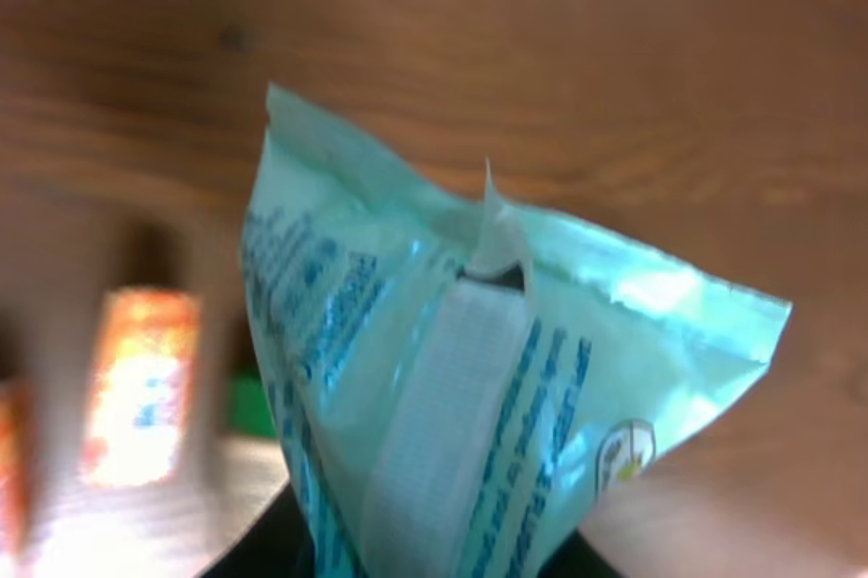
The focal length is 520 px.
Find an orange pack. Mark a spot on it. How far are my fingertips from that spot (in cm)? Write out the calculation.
Where the fingertips would meet: at (397, 474), depth ≈ 9.5 cm
Orange pack: at (139, 400), depth ≈ 19.8 cm
Forward = object depth − fingertip depth = 19.8 − 9.5 = 10.3 cm
Right of the fingertips ≈ -10.0 cm
Down from the fingertips ≈ 0.9 cm
Distance = √(forward² + right² + down²) = √(10.3² + (-10.0)² + 0.9²) = 14.4 cm
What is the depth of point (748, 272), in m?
0.49
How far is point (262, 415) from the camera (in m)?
0.21
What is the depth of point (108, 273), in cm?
23.7
